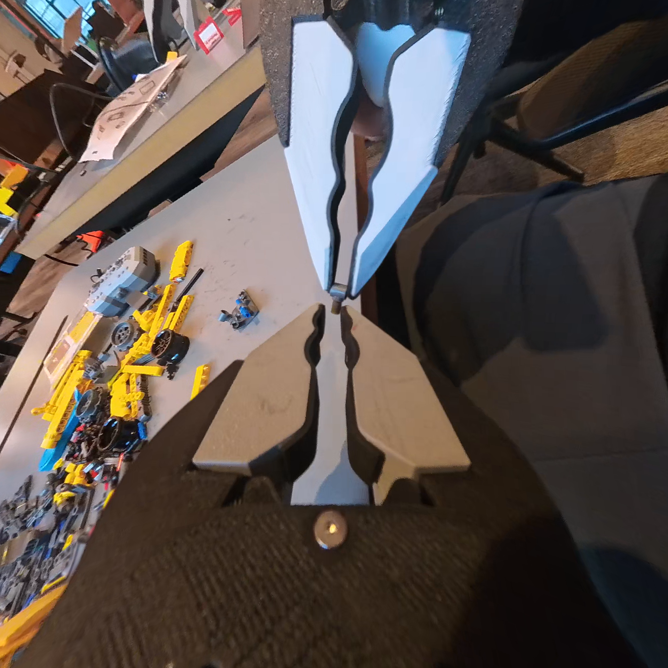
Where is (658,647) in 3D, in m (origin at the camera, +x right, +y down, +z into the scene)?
(0.149, 0.144, 0.128)

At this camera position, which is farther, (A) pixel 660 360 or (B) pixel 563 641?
(A) pixel 660 360

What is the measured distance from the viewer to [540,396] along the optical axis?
19.3 centimetres

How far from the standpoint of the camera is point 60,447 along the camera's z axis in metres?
0.317

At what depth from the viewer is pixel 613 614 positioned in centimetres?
14.0

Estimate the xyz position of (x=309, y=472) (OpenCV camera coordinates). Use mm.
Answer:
(-15, 82, 166)

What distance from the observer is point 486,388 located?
0.714 feet

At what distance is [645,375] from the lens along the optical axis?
0.163 metres

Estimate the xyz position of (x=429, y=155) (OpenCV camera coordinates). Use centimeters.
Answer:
(3.7, -6.9, 10.9)

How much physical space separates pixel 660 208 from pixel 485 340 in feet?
0.464

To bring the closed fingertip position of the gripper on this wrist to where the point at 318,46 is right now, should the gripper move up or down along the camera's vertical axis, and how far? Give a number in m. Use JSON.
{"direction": "up", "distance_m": 0.094}

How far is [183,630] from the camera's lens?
0.039 metres

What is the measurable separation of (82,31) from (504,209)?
5.032 meters

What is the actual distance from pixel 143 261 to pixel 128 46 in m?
0.480

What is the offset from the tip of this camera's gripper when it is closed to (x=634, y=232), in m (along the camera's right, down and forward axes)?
(0.210, -0.056, 0.044)

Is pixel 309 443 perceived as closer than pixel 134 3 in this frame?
Yes

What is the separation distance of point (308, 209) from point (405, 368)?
83mm

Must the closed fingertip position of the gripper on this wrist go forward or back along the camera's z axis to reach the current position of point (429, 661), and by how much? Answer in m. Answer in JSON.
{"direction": "back", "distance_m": 0.115}

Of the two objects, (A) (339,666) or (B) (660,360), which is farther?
(B) (660,360)

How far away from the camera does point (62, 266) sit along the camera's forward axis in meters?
3.468

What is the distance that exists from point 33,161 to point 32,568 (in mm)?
786

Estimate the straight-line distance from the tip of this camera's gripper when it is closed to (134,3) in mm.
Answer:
4241

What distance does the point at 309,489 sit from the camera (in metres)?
0.162

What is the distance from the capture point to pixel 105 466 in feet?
0.820

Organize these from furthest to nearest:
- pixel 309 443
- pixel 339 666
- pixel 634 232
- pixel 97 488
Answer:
pixel 97 488 > pixel 634 232 > pixel 309 443 > pixel 339 666

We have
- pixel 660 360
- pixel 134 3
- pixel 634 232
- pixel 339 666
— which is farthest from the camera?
pixel 134 3

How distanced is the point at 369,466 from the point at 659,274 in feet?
0.783
